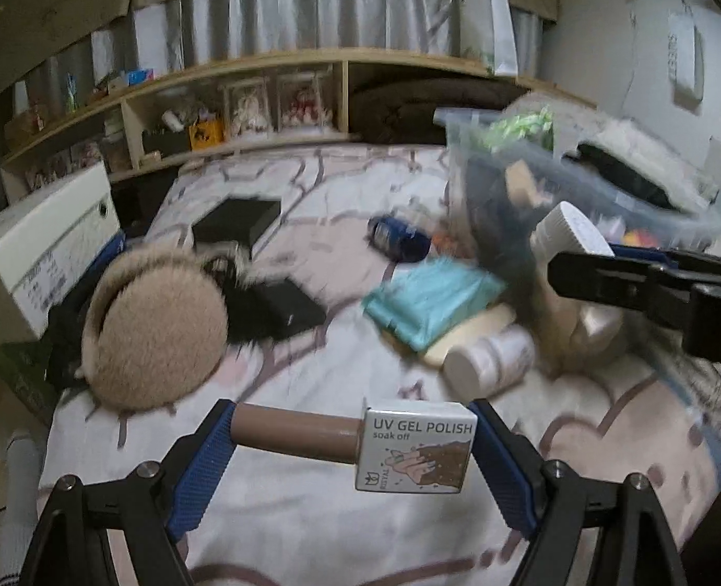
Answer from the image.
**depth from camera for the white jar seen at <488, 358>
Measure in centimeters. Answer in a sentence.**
The scene depth at the white jar seen at <488, 358> is 23.8 centimetres.

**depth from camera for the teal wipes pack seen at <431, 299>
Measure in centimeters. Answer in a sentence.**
Seen from the camera, the teal wipes pack seen at <431, 299> lies at a depth of 30.5 centimetres.

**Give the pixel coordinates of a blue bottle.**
<400, 232>

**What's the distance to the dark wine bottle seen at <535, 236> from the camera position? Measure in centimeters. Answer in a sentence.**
I'd need a view that shows the dark wine bottle, and this one doesn't.

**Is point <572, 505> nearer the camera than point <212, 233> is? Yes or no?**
yes

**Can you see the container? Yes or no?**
yes

